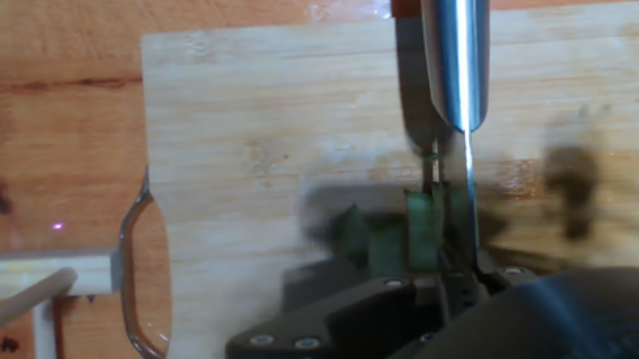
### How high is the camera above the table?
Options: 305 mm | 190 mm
305 mm

